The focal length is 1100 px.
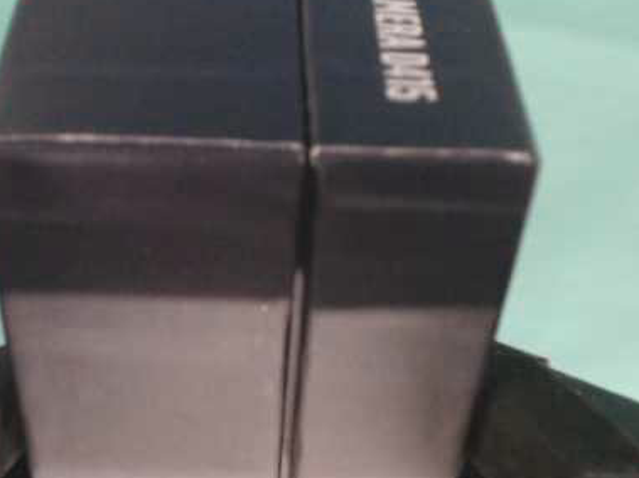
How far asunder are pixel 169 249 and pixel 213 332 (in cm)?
1.2

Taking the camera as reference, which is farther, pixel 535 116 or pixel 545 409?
pixel 535 116

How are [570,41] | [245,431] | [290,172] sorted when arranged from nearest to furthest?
[290,172]
[245,431]
[570,41]

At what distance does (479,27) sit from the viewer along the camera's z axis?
0.117 m

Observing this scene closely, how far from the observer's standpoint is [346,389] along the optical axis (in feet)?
0.394

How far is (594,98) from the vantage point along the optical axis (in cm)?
38.7

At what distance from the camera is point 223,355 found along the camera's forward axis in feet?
0.380

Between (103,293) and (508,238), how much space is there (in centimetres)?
4.0

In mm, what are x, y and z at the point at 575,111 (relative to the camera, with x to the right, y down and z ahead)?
(88, -44, 389)

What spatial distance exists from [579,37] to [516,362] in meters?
0.269

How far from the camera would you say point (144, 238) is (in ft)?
0.344

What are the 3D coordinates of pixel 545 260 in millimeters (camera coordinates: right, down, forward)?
(82, 8, 407)

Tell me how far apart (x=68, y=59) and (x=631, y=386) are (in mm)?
358

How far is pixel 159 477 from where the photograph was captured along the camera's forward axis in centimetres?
12.8

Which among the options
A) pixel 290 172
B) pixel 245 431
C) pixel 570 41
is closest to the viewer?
pixel 290 172

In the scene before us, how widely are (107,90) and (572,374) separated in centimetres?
34.7

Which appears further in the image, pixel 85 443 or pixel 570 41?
pixel 570 41

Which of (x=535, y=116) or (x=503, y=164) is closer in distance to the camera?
(x=503, y=164)

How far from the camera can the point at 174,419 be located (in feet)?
0.400

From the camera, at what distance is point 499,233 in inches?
4.21

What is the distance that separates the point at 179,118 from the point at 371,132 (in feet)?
0.058

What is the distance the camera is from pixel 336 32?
0.375ft

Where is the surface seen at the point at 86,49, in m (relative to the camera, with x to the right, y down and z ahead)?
(-0.023, -0.019, 0.108)
